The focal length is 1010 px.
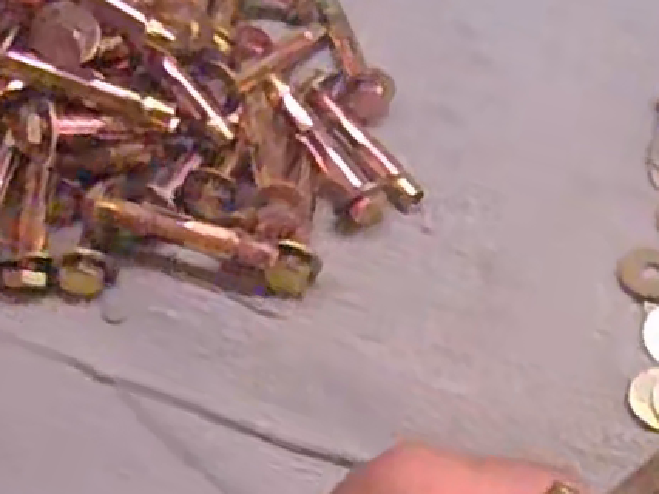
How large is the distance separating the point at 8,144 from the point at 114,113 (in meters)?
0.04

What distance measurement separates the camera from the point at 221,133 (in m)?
0.34

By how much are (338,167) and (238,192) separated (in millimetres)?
35

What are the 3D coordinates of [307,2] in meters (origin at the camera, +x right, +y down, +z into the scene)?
(-0.009, -0.098, 0.396)

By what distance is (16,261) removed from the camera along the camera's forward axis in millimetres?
323

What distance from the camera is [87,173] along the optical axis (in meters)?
0.33

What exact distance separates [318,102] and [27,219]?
10.8 centimetres

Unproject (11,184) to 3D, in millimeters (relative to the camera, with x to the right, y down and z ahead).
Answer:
(-103, -21, 328)

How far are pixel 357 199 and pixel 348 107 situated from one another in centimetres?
4.5

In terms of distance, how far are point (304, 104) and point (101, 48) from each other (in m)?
0.07

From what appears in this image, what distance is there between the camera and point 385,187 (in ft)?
1.12

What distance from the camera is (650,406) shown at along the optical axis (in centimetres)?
29.6

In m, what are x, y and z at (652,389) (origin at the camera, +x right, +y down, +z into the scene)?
(0.096, 0.042, 0.299)

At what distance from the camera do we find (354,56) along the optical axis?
381 millimetres

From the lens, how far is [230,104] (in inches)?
14.06

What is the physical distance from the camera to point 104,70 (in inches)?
13.31

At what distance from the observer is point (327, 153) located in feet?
1.12

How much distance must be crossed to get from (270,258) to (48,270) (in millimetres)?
72
